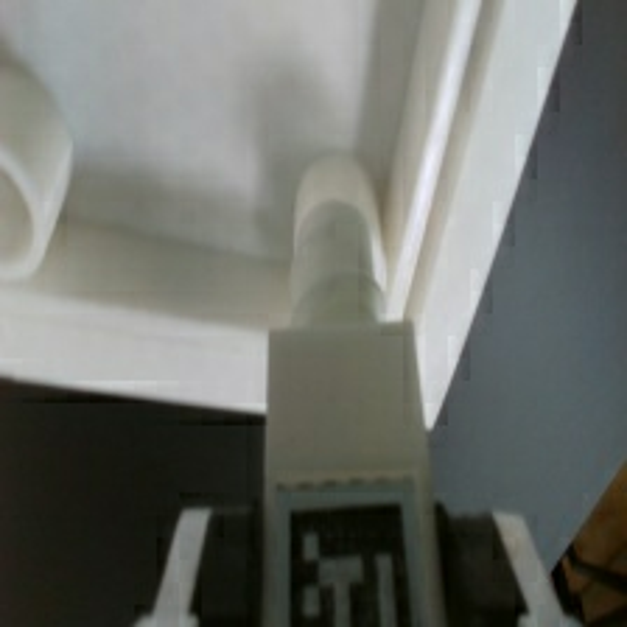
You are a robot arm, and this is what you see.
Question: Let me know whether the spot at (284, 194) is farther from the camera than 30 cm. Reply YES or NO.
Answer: NO

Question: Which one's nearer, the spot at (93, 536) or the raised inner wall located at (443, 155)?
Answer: the raised inner wall located at (443, 155)

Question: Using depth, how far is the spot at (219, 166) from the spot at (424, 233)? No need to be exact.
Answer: roughly 8 cm

